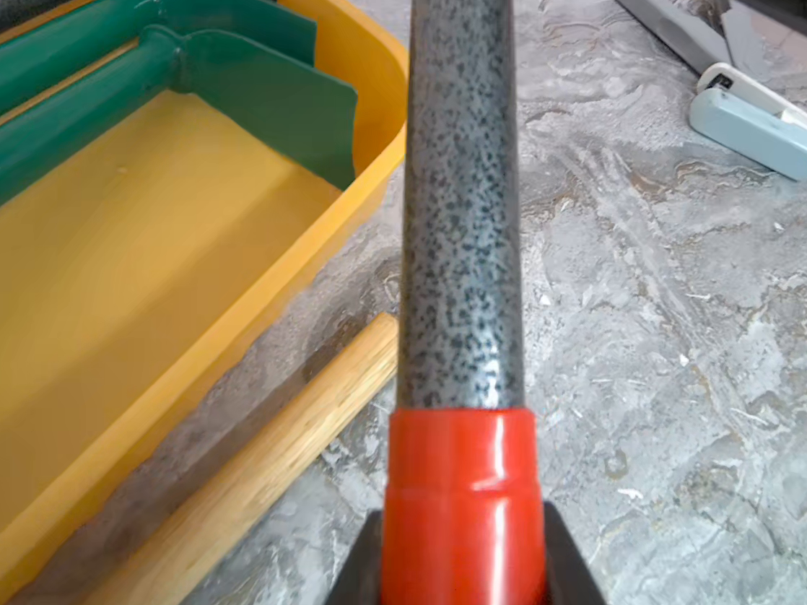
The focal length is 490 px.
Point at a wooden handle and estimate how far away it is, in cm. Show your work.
Location: (261, 476)
Endpoints: (198, 490), (245, 534)
Span in the image = √((245 - 198)² + (534 - 490)²) = 64 px
True span ≈ 2.3 cm
Depth = focal length × true span / span in the image = 490 × 2.3 / 64 = 17.6 cm
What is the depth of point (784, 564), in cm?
23.5
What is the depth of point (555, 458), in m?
0.232
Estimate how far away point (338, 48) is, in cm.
22.9
